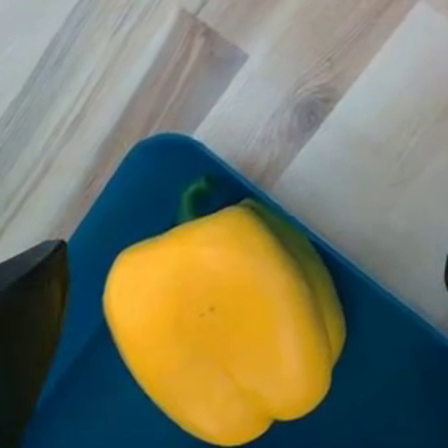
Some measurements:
I'm about to grab the yellow bell pepper. How wide is it (millimeters)? Return JSON.
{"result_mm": 76}
From where this photo was taken, how far away is the yellow bell pepper (millimeters)? Return JSON.
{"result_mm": 160}
